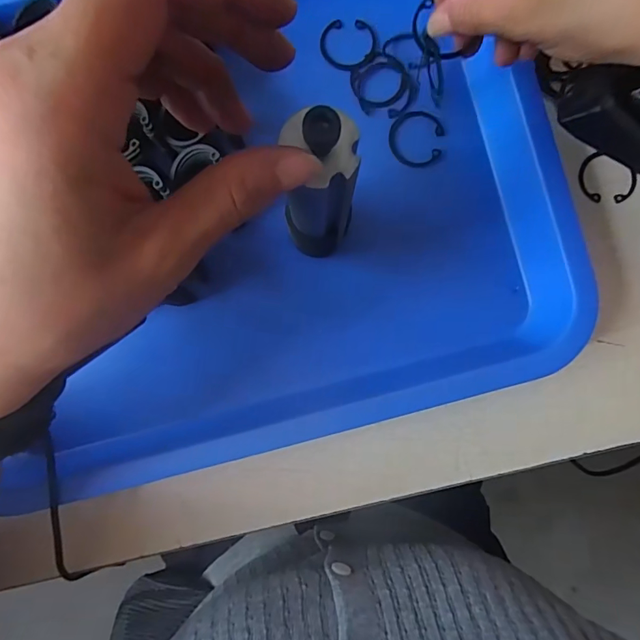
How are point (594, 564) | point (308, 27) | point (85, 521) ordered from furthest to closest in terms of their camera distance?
1. point (594, 564)
2. point (308, 27)
3. point (85, 521)

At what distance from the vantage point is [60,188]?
0.339 ft

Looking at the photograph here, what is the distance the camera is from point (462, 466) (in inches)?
11.00

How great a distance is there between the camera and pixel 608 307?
28.5cm

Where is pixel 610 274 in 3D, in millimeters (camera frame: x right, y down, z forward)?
(188, -29, 286)

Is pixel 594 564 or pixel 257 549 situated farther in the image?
pixel 594 564

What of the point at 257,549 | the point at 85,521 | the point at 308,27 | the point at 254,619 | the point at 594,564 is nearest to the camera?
the point at 254,619

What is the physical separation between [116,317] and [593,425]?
28.2 centimetres

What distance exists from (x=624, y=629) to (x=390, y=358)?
1.10 m

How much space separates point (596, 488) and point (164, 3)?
1214 mm

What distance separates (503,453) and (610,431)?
0.07m

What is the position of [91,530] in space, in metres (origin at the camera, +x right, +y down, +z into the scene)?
(-0.137, 0.126, 0.265)

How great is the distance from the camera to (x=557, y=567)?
1.05m

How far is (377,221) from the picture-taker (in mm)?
289

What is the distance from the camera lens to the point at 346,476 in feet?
0.91

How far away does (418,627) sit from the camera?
216 millimetres

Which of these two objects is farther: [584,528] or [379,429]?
[584,528]

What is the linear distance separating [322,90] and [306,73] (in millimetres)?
16

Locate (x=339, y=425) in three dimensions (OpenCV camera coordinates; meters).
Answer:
(0.011, 0.063, 0.263)

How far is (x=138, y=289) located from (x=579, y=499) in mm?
1199

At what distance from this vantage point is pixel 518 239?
0.28 meters

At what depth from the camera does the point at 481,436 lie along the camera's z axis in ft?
0.92
